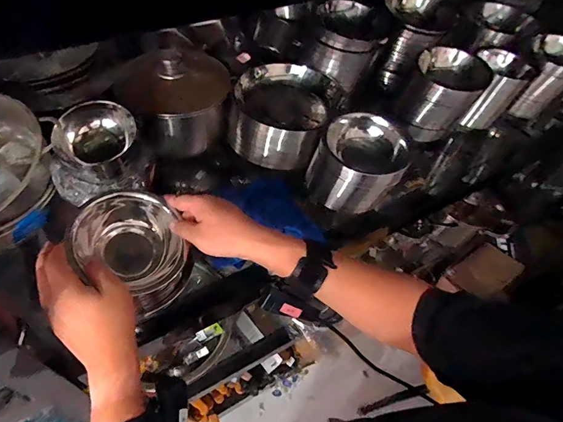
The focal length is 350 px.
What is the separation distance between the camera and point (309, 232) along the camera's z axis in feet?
1.925

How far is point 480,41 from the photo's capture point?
2.821ft

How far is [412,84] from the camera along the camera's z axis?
666mm

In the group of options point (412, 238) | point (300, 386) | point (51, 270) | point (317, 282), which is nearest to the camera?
point (51, 270)

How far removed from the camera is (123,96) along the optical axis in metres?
0.604

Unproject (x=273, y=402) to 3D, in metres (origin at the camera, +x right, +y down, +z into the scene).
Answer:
(-0.036, 0.741, 1.358)

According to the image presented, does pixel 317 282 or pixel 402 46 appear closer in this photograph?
pixel 317 282

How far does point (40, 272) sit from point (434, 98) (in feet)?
2.179

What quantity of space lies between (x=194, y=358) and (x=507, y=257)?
1226mm

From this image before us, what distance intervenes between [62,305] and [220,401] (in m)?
1.061

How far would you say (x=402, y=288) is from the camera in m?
0.423

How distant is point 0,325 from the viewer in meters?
0.502

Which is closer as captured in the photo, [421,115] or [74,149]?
[74,149]

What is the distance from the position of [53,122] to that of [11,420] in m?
0.521

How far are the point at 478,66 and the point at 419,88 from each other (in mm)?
108

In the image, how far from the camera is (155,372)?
0.726 metres

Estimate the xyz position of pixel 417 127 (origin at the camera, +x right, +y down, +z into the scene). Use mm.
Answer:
(259, -162, 725)

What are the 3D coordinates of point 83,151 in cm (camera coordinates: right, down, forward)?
(-27.7, -8.3, 46.3)

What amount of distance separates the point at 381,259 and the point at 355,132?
66.5 centimetres

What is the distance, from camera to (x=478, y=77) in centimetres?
68.0

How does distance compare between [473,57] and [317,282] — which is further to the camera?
[473,57]

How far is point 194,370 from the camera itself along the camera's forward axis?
30.71 inches

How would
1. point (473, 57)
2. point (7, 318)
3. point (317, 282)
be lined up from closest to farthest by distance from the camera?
point (317, 282) → point (7, 318) → point (473, 57)
